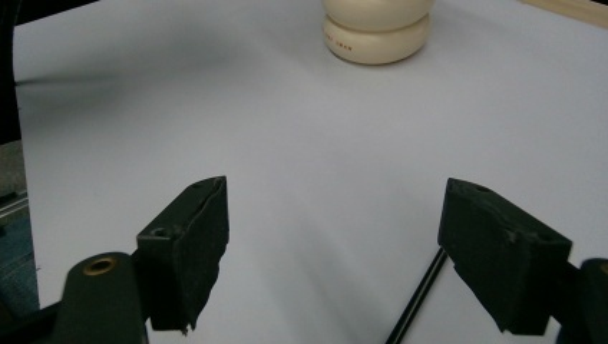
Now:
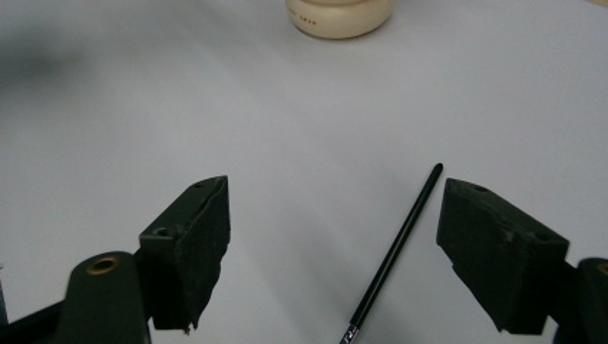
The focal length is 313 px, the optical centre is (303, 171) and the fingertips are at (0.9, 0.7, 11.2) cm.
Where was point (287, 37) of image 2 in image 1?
[321, 61]
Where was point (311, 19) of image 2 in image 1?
[347, 45]
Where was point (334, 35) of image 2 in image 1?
[368, 60]
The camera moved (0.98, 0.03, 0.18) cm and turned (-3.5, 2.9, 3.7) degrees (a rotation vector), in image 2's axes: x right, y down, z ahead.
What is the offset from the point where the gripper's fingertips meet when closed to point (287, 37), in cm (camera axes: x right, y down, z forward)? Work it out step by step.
Match in image 1: (321, 61)
Lens distortion: small
Corrected for the turn = (321, 61) rotated by (3.5, -2.9, -3.7) degrees = (297, 39)
Disparity in x = 297 − 287 = 10 px
Pixels from centre = 297 − 303 = -6 px
Depth = (focal length × move right − pixels from centre × move ahead) ÷ disparity = (313 × 0.98 − (-6) × 0.18) ÷ 10 = (306.74 − (-1.08)) ÷ 10 = 307.82 ÷ 10 = 30.8 cm
Right of the camera = (x − centre x) × depth ÷ focal length = (287 − 303) × 30.8 ÷ 313 = -1.6 cm
Down from the camera = (y − centre y) × depth ÷ focal length = (37 − 171) × 30.8 ÷ 313 = -13.2 cm
Offset = (right, down, depth) − fingertips = (-1.6, -13.2, 30.8) − (0.9, 0.7, 11.2) = (-2.5, -13.9, 19.6) cm
Between the fingers? no
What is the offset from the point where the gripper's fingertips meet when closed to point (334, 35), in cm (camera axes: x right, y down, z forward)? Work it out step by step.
Match in image 1: (368, 60)
Lens distortion: small
Corrected for the turn = (368, 60) rotated by (3.5, -2.9, -3.7) degrees = (345, 36)
Disparity in x = 345 − 334 = 11 px
Pixels from centre = 345 − 303 = 42 px
Depth = (focal length × move right − pixels from centre × move ahead) ÷ disparity = (313 × 0.98 − 42 × 0.18) ÷ 11 = (306.74 − 7.56) ÷ 11 = 299.18 ÷ 11 = 27.2 cm
Right of the camera ≈ 2.7 cm
Down from the camera ≈ -12.0 cm
Offset = (right, down, depth) − fingertips = (2.7, -12.0, 27.2) − (0.9, 0.7, 11.2) = (1.8, -12.7, 16.0) cm
Between the fingers? no
